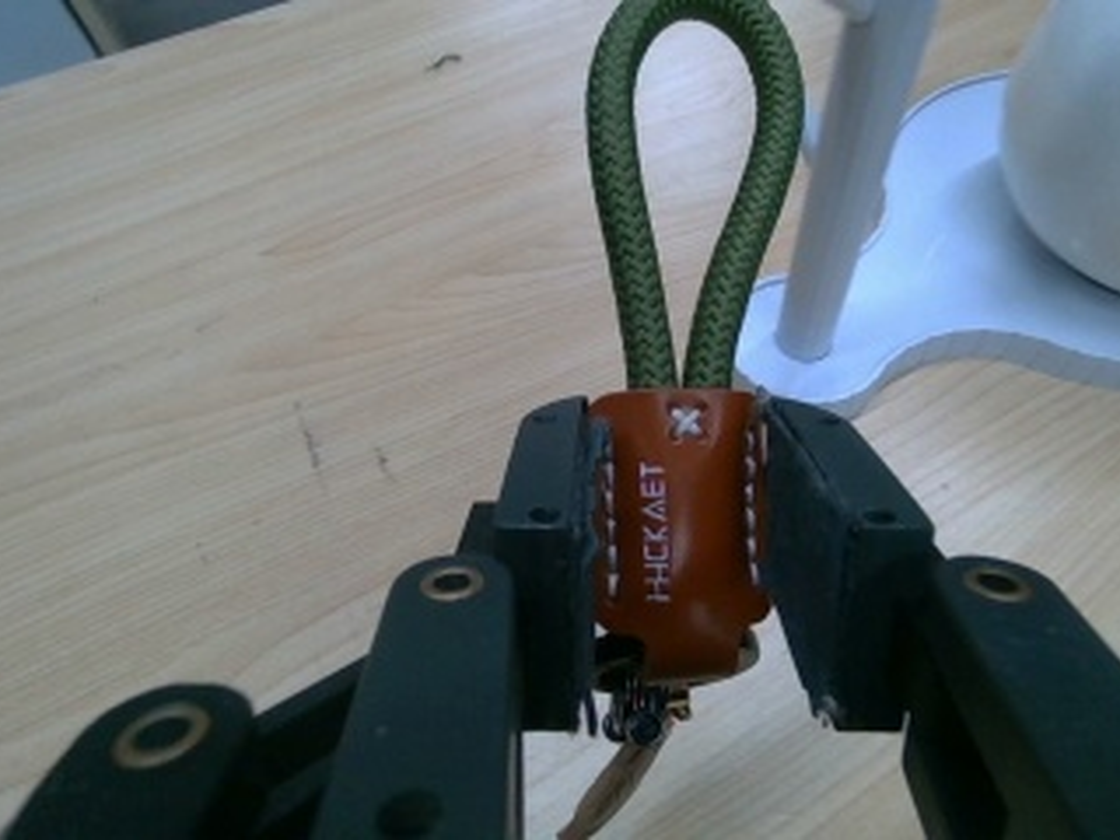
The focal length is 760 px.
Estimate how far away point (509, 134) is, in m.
0.352
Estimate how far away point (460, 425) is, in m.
0.268
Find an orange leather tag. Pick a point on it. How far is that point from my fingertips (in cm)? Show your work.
Where the fingertips would meet: at (667, 470), depth ≈ 11.4 cm
Orange leather tag: at (680, 488), depth ≈ 9.4 cm
Ahead = object depth − fingertip depth = 9.4 − 11.4 = -2.0 cm
Right of the fingertips ≈ 0.0 cm
Down from the fingertips ≈ 0.1 cm
Straight-line distance = √(ahead² + right² + down²) = √((-2.0)² + 0.0² + 0.1²) = 2.0 cm
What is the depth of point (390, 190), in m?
0.334
